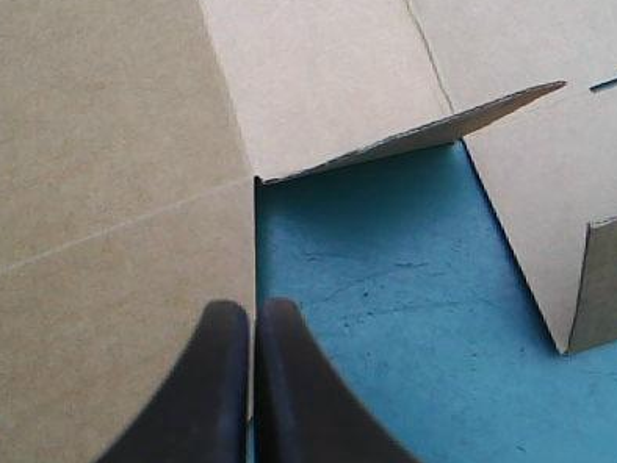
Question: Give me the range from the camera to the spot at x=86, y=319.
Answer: 34.5 centimetres

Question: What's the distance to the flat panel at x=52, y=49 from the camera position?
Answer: 37.0 centimetres

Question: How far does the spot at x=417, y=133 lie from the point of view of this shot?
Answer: 28.4 centimetres

